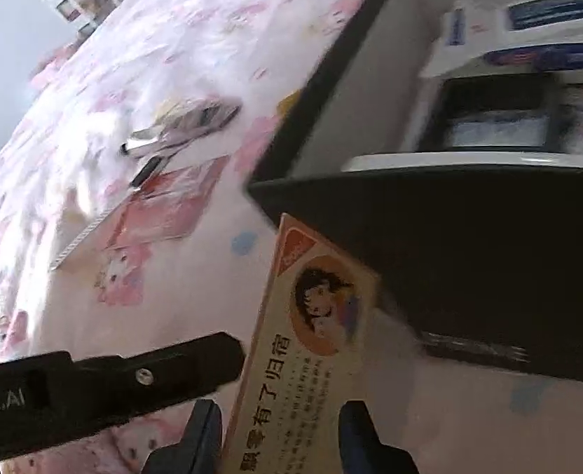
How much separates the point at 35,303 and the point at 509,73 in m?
0.421

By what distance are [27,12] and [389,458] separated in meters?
2.790

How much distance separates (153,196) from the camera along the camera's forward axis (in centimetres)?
35.1

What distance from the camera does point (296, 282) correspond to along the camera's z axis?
121 mm

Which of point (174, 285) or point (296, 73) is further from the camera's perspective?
point (296, 73)

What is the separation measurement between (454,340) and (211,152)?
250 mm

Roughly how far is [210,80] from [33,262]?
271 mm

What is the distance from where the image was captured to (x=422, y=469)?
0.152 meters

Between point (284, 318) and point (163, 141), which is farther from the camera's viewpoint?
point (163, 141)

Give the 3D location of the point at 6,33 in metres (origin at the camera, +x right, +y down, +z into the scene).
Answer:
(-1.576, -1.230, 1.876)

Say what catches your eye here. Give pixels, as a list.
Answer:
- black open box (565, 268)
- orange picture card (297, 380)
- tissue pack (565, 30)

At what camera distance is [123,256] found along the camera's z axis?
0.323 metres

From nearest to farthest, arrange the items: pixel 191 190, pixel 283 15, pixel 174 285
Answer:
pixel 174 285
pixel 191 190
pixel 283 15

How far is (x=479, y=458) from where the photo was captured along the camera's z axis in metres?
0.143

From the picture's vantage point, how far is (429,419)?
0.162 m

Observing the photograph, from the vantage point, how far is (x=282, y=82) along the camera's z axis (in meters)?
0.363

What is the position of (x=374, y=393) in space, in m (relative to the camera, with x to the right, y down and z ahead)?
(0.037, 0.068, 0.180)

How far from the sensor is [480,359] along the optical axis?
0.161 m
